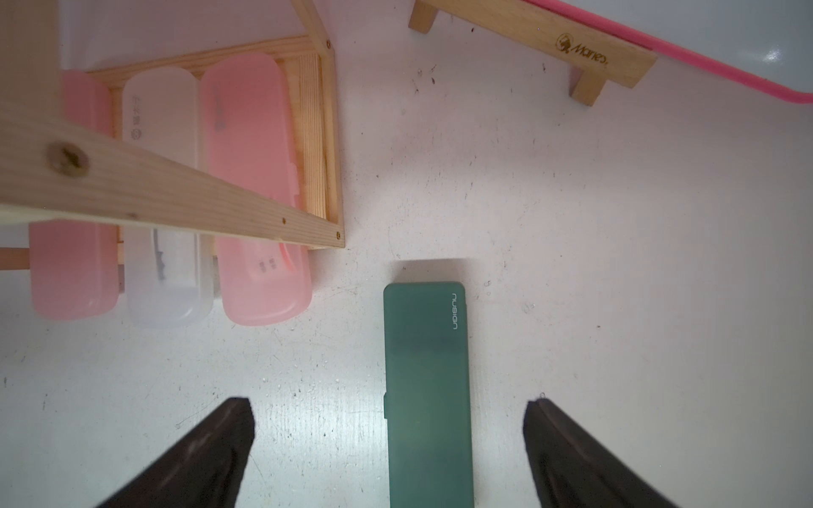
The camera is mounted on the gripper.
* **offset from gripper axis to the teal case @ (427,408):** 3 centimeters to the right; 12 centimeters down
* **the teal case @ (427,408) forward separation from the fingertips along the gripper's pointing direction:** 9 centimeters
